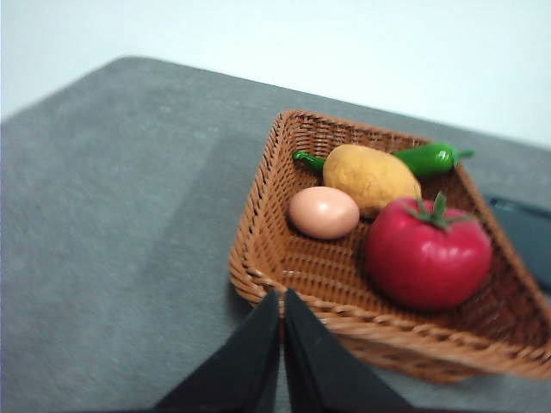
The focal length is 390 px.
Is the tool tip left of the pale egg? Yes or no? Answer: Yes
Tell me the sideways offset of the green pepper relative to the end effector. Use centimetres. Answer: 14.3 centimetres to the right
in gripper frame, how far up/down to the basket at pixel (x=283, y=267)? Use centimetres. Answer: 7.3 centimetres down
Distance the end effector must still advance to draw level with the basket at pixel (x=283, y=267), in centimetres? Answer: Roughly 15.3 centimetres
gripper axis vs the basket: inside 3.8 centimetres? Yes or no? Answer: No
